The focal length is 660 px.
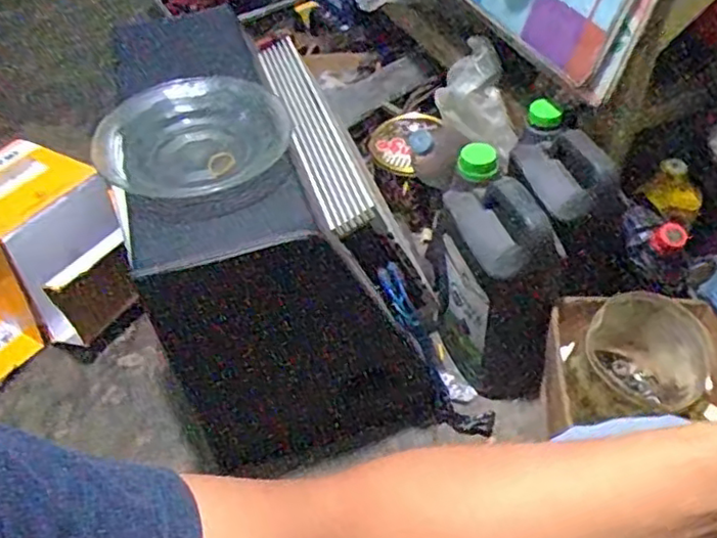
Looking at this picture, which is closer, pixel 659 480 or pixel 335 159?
pixel 659 480

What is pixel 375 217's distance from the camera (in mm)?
756

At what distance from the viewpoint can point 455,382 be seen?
100.7 centimetres

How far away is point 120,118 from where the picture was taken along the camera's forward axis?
790 mm

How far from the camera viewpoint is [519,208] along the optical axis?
2.664 feet

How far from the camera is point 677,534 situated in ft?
0.979

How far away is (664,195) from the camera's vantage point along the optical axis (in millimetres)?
975

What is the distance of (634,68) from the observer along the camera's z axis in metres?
0.833

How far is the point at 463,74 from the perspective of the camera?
102.9cm

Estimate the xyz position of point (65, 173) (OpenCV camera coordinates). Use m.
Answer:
(-0.480, -0.157, 1.078)

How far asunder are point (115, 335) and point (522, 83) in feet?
2.459

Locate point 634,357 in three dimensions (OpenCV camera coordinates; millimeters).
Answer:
(363, 116, 862)

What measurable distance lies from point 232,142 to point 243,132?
0.022m

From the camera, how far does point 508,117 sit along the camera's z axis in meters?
1.026

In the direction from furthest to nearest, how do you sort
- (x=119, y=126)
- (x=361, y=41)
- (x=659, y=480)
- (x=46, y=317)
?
1. (x=361, y=41)
2. (x=46, y=317)
3. (x=119, y=126)
4. (x=659, y=480)

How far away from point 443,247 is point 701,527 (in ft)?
2.158

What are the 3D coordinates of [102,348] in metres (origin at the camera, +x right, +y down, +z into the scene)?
(-0.414, 0.128, 1.064)

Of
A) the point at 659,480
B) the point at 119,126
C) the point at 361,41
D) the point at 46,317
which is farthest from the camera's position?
the point at 361,41

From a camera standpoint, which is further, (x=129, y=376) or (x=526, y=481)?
(x=129, y=376)

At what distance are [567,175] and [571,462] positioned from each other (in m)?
0.663

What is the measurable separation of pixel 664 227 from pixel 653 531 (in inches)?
26.79

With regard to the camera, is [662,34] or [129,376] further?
[129,376]

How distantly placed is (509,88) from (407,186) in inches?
9.37
